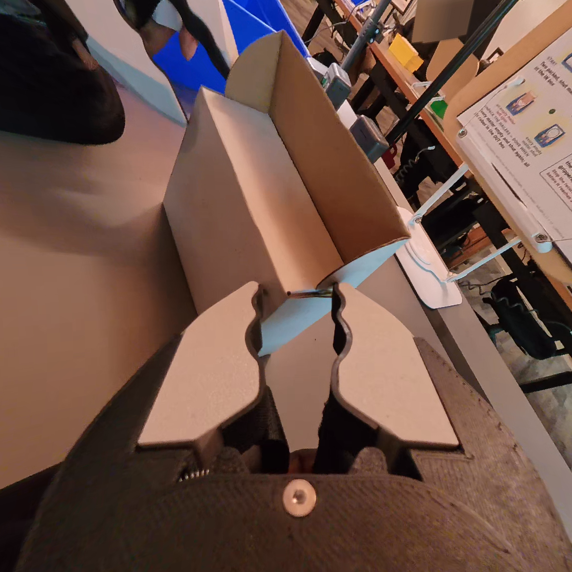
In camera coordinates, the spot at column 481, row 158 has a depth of 39.7 centimeters.
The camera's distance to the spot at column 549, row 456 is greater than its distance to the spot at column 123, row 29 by 24.2 centimeters.
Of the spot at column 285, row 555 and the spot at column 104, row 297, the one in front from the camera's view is the spot at column 285, row 555.
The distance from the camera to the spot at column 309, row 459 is 20.0 centimeters.
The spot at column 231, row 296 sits 11.5 centimeters from the camera.
